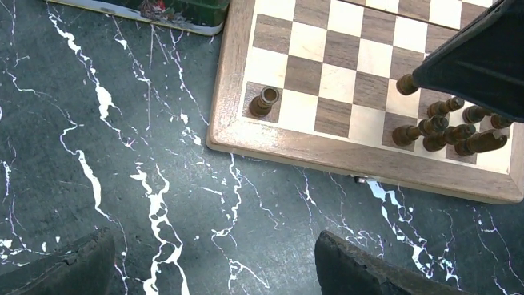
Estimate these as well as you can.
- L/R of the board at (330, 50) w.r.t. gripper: Right.
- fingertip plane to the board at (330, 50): 8 in.
